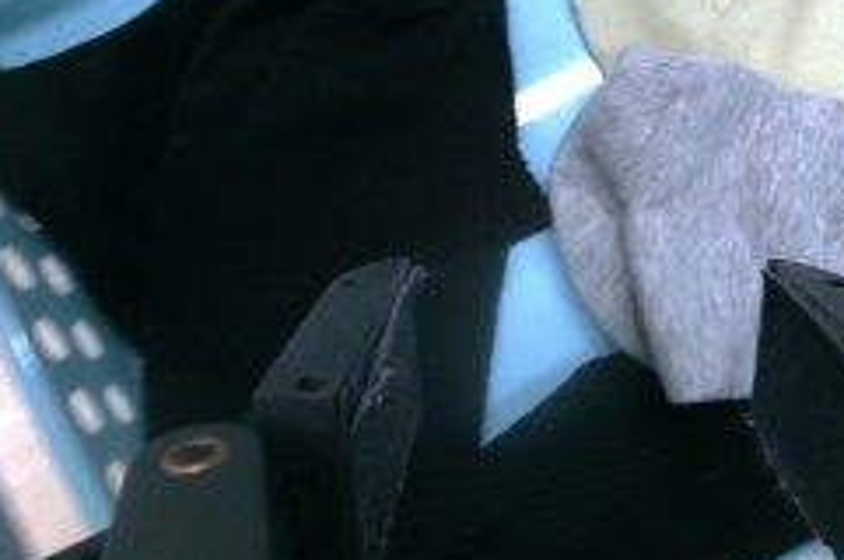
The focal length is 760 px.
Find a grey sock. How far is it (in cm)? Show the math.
Pixel: (730, 173)
Edge pixels: (702, 399), (811, 96)
Span in the image = sqrt((811 - 702)^2 + (399 - 96)^2) = 322 px
Physical span: about 8.0 cm
Distance = focal length * physical span / span in the image = 760 * 8.0 / 322 = 18.9 cm
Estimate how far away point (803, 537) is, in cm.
15.4
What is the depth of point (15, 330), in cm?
13.0
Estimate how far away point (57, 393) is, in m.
0.133
